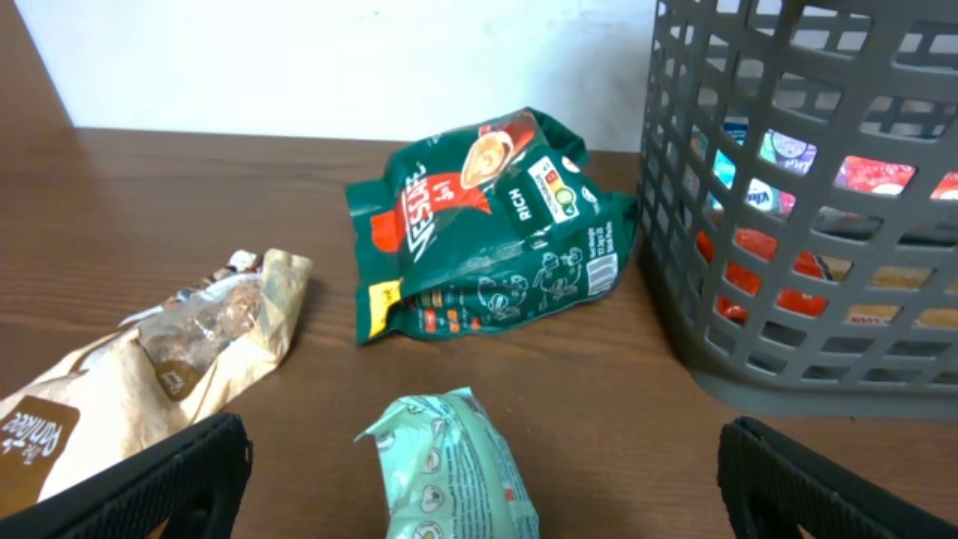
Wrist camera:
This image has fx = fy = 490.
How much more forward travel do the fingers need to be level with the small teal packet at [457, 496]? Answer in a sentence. To be level with the small teal packet at [457, 496], the gripper must still advance 2.7 in.
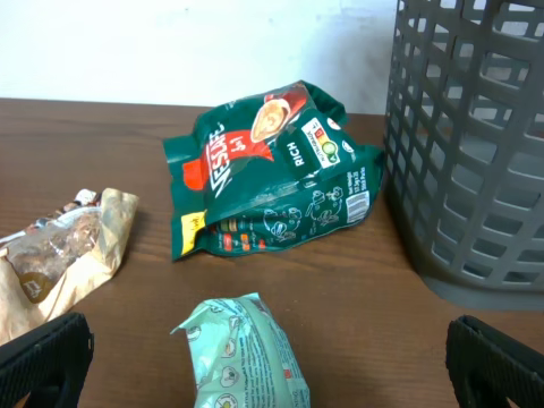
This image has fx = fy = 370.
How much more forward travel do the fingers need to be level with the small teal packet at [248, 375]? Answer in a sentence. To be level with the small teal packet at [248, 375], the gripper must still advance 2.7 in.
